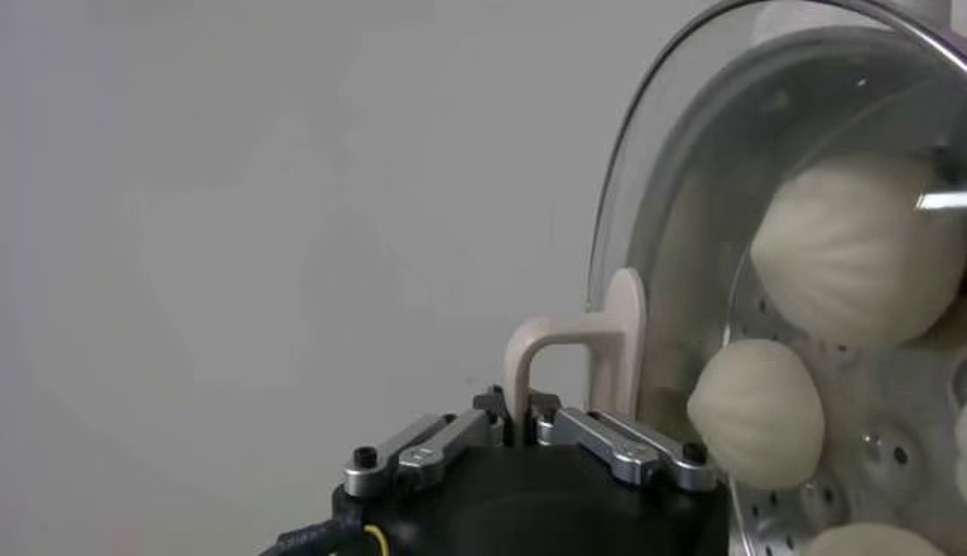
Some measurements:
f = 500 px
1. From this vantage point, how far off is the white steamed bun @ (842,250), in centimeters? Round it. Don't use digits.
Nineteen centimetres.
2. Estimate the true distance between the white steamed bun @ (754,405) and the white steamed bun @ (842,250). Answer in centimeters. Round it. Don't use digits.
Nine centimetres.
